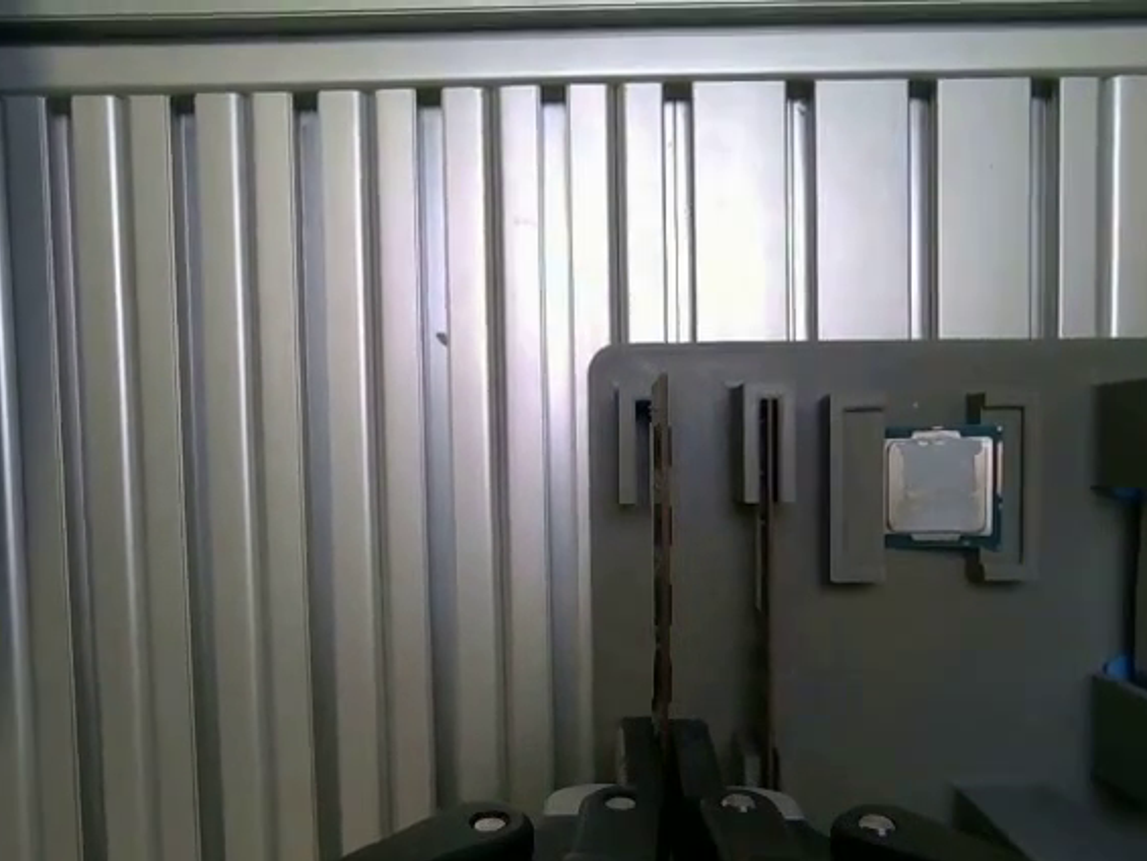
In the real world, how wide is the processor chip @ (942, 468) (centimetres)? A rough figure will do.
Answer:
3cm
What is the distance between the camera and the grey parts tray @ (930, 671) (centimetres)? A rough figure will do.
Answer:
26cm
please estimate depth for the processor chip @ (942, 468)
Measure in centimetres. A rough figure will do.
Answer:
24cm
